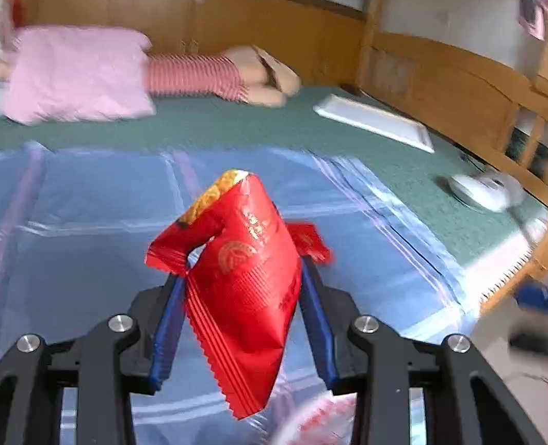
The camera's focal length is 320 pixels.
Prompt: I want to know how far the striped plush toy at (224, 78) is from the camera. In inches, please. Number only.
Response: 45.4

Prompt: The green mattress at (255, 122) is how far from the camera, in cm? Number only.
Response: 100.2

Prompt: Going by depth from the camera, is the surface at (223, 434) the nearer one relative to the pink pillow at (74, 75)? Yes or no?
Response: yes

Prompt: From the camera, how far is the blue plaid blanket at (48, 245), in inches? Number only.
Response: 15.4

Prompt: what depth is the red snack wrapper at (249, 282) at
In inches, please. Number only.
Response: 3.8

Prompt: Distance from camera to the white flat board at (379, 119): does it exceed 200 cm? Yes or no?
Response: no

